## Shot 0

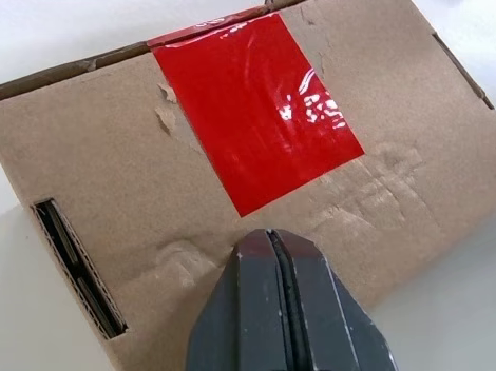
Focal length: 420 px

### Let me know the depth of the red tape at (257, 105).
113 millimetres

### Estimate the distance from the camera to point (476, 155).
128 millimetres

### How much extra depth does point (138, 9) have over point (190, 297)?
97 millimetres

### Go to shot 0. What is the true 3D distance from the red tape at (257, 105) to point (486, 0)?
216 millimetres

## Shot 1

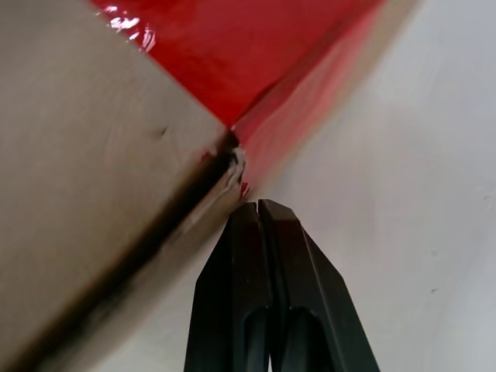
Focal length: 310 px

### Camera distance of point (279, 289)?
63 millimetres

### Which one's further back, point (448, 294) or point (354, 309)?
point (448, 294)

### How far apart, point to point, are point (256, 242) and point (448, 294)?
102 millimetres

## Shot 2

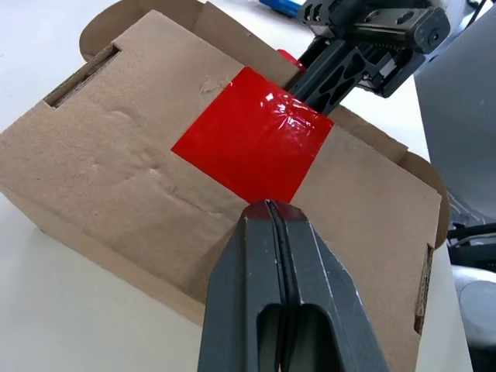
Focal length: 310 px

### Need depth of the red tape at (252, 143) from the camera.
105 millimetres

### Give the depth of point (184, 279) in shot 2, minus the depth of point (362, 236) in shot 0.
-22 millimetres

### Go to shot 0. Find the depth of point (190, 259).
93 millimetres

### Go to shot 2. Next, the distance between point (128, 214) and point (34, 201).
26 millimetres

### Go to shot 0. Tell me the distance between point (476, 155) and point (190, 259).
93 millimetres

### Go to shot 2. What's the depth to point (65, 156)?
95 millimetres

